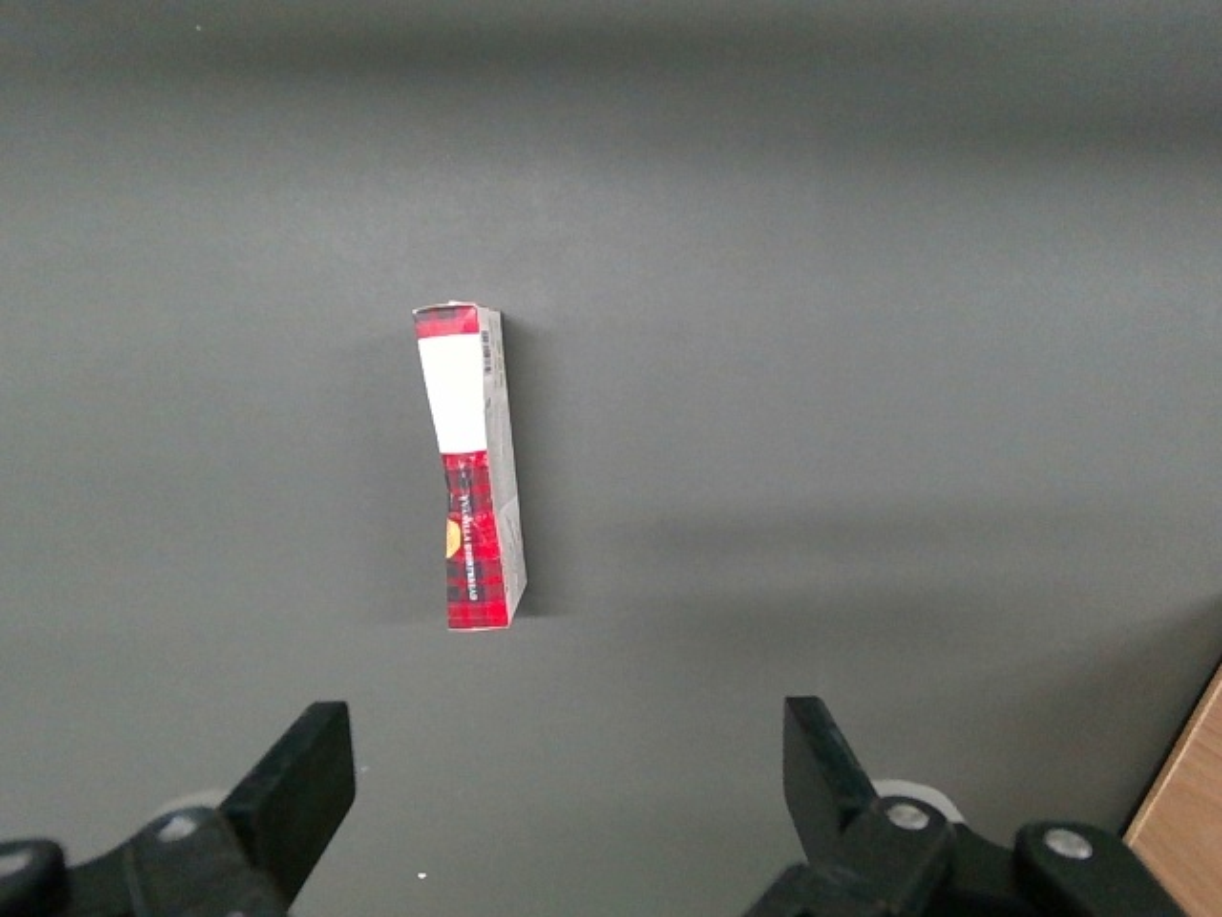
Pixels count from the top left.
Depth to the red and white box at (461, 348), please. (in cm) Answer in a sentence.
The red and white box at (461, 348) sits about 44.0 centimeters away.
